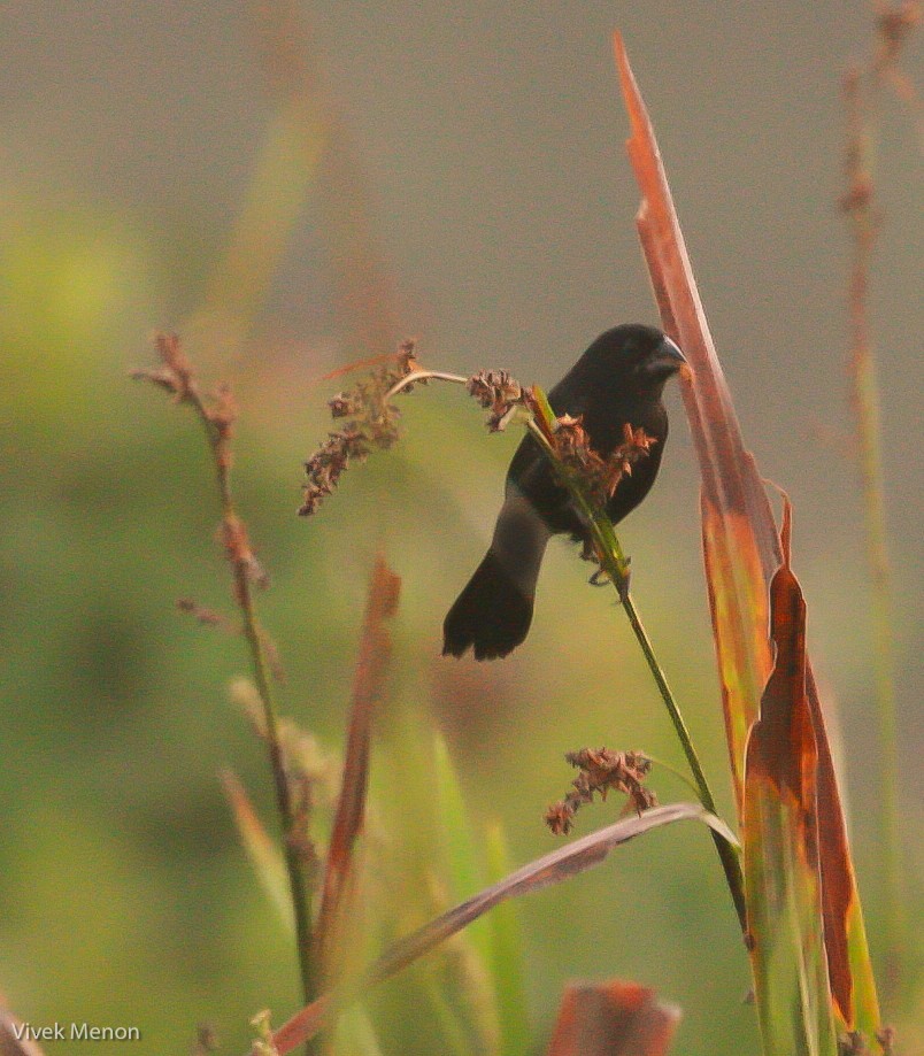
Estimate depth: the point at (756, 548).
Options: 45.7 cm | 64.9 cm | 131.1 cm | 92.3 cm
45.7 cm
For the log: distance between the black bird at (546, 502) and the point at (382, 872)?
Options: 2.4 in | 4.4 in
4.4 in
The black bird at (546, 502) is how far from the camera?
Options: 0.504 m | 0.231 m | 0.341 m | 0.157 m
0.504 m
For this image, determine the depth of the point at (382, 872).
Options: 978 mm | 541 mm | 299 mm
541 mm
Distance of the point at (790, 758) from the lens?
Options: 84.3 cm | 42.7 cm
42.7 cm
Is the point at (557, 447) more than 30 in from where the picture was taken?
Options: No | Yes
No
